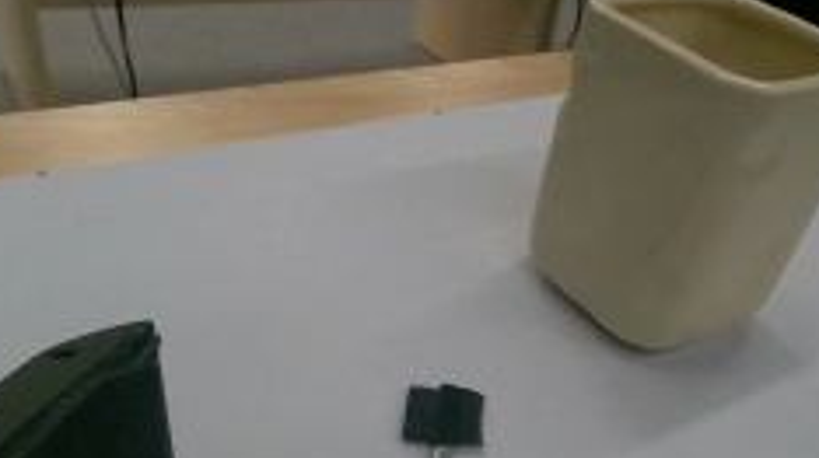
Q: Which way should the wrist camera pan, right or left, to bring the cup to the middle of the image?
A: Right
Q: Does the right half of the photo contain less or more of the cup than the left half?
A: More
